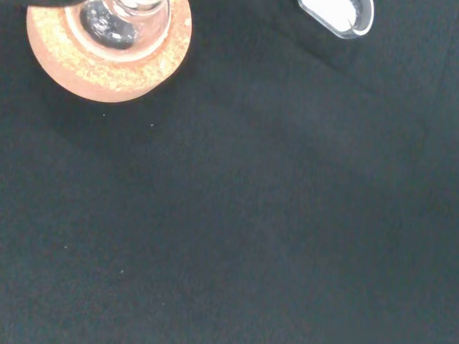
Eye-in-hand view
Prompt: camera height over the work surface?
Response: 10.3 inches

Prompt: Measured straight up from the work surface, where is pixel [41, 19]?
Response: 1.0 inches

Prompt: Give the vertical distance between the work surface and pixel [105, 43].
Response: 1.1 inches

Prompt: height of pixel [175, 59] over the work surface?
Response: 1.1 inches

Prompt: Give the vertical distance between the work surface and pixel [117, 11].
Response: 1.6 inches

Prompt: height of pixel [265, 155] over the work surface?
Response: 0.0 inches

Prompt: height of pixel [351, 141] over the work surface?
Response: 0.0 inches

